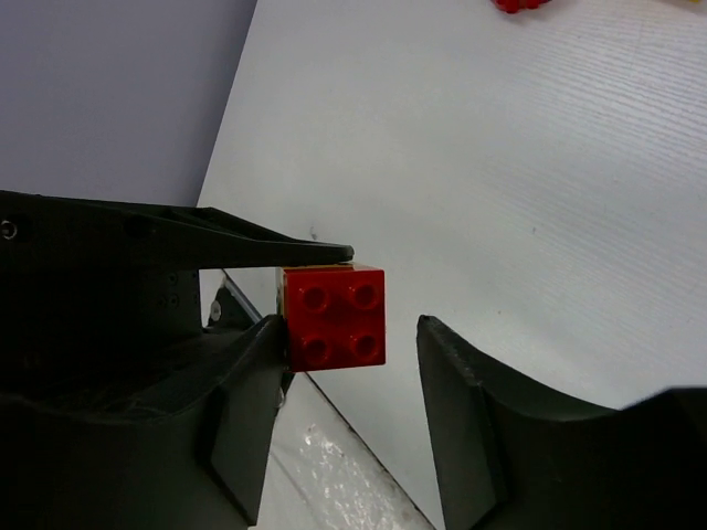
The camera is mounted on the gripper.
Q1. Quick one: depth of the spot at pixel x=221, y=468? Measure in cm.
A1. Its depth is about 8.1 cm.

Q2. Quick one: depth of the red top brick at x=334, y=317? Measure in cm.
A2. Its depth is about 13.6 cm.

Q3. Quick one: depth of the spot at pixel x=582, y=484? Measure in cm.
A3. Its depth is about 4.7 cm.

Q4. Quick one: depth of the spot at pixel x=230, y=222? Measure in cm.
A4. Its depth is about 19.9 cm.

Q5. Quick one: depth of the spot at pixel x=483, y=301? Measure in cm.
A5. Its depth is about 35.0 cm.

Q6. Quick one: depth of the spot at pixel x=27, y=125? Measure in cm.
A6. Its depth is about 55.4 cm.

